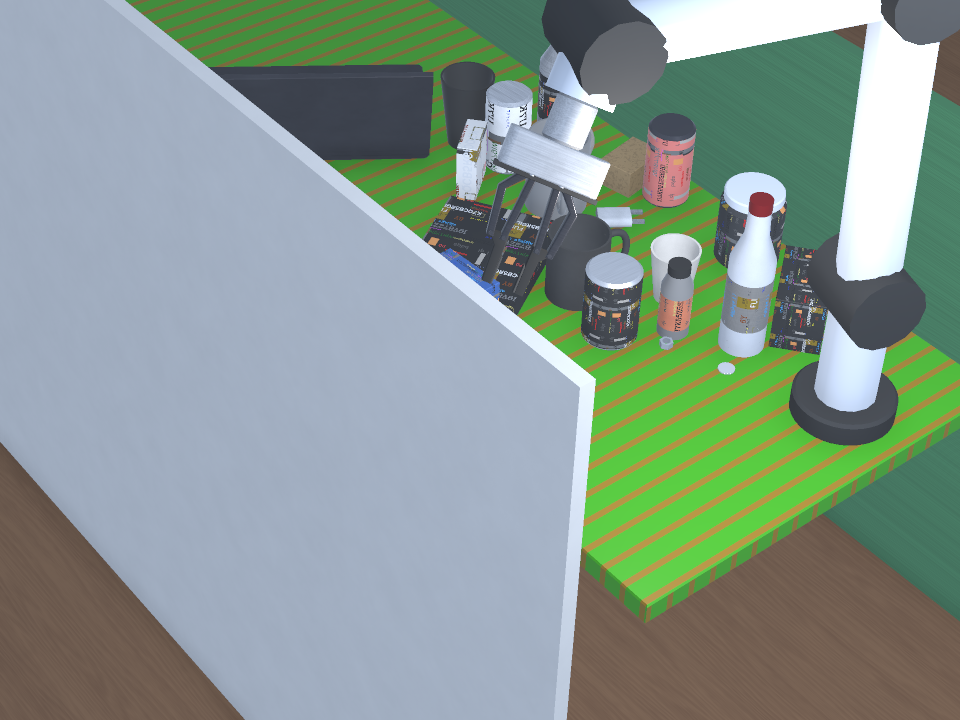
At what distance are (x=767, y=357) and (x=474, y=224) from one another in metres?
0.449

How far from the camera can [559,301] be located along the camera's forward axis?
2601 millimetres

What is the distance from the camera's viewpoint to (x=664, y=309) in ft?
8.323

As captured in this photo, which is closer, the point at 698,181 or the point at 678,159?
the point at 678,159

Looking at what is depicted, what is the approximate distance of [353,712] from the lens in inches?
104.75

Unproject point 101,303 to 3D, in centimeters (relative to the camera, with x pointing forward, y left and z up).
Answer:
(280.0, 54.0, 8.1)

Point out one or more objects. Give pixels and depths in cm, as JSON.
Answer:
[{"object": "plug", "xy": [619, 216], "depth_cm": 273.7}, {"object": "box", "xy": [797, 306], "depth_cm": 250.4}]

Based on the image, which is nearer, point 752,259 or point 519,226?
point 752,259

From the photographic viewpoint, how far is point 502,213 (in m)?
2.718

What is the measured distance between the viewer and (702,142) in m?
3.255

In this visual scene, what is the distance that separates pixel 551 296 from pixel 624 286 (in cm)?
16.1

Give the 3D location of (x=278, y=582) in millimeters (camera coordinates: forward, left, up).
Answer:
(2688, 276, -304)

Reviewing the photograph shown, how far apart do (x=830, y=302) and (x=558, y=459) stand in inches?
20.72

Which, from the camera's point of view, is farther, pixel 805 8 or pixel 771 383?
pixel 771 383

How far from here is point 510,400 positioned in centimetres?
198.0

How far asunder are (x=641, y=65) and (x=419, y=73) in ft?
2.140

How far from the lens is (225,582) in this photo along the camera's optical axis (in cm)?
285.5

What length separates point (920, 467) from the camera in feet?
10.320
